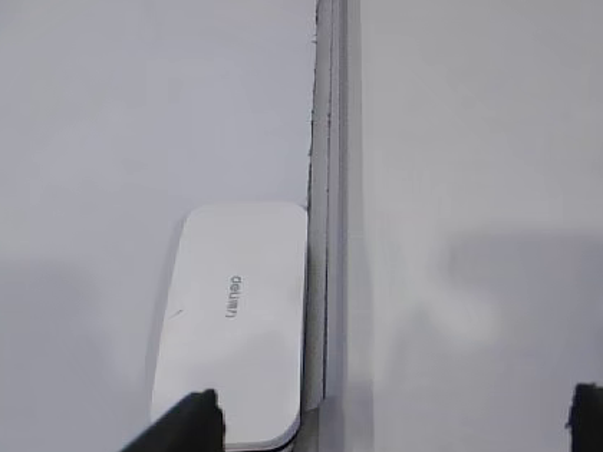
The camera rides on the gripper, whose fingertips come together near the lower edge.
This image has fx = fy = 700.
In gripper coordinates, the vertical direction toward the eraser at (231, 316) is down.
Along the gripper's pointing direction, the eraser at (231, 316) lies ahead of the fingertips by 179 mm.
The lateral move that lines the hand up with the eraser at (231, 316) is 69 mm to the left.
